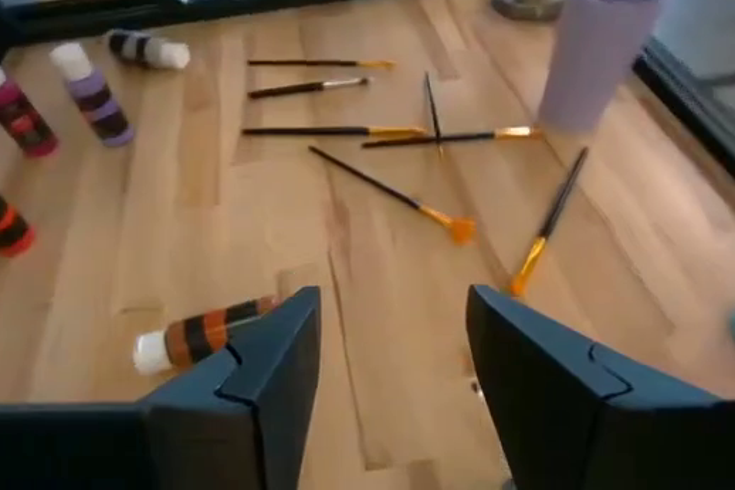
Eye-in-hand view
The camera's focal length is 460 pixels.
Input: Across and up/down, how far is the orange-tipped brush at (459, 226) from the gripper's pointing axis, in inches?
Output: Go 2.8 inches right and 3.0 inches down.
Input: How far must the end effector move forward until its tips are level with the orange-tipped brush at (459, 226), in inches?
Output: Roughly 10.4 inches.
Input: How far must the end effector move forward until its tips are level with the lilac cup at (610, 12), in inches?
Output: Roughly 11.3 inches.
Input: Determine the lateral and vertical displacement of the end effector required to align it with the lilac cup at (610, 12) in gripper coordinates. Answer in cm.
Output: Move 17.9 centimeters right and 8.8 centimeters up.
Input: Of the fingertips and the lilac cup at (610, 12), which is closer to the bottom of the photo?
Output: The fingertips are nearer the bottom of the photo than the lilac cup at (610, 12).
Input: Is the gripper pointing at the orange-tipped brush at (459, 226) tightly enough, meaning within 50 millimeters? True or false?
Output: False
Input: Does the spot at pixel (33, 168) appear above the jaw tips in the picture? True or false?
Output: True.
